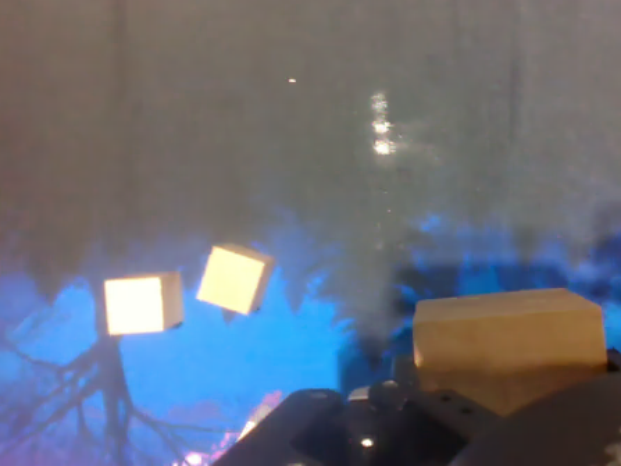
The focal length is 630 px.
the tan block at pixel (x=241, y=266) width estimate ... 3.4 cm
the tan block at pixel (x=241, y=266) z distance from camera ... 34.1 cm
